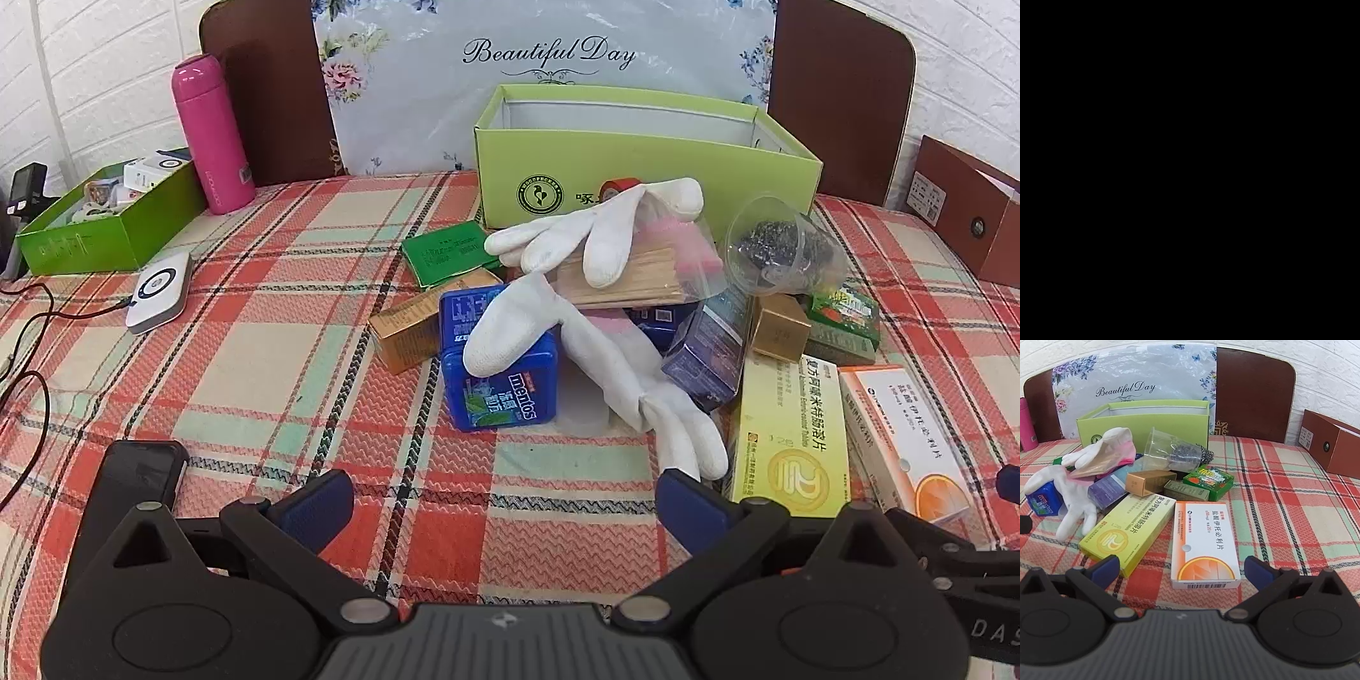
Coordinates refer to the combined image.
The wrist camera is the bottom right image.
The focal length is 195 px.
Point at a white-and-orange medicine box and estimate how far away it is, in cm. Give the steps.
Position in the image: (1205, 544)
Edges: (1172, 545), (1235, 545)
Apparent span = 1235 - 1172 = 63 px
Actual span ≈ 6.6 cm
Distance = focal length × actual span / apparent span = 195 × 6.6 / 63 = 20.4 cm
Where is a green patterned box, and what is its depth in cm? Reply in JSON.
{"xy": [1208, 481], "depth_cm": 28.9}
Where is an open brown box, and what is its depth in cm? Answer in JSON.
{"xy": [1343, 450], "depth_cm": 30.5}
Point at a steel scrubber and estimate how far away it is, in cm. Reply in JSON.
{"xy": [1206, 455], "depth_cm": 32.2}
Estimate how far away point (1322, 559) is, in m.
0.20
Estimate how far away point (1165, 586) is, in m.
0.18
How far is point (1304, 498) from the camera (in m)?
0.29
